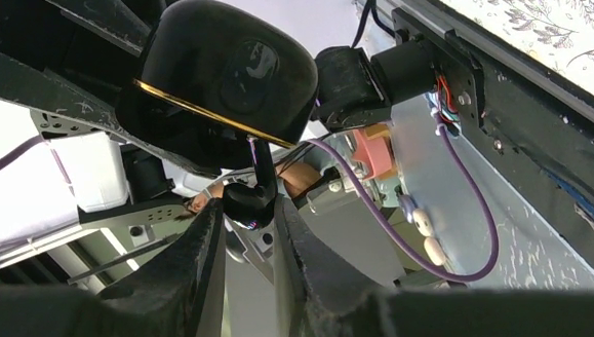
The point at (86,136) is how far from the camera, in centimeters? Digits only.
34.5
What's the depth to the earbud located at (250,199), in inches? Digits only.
5.5
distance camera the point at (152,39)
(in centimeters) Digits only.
11.4
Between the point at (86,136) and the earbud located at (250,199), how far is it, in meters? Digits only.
0.262
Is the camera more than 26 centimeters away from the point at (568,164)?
Yes.
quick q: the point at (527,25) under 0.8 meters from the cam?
Yes.
